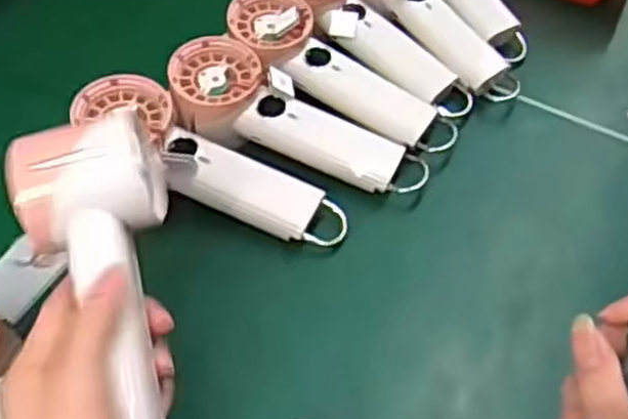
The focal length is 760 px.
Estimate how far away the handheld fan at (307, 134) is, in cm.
54.8
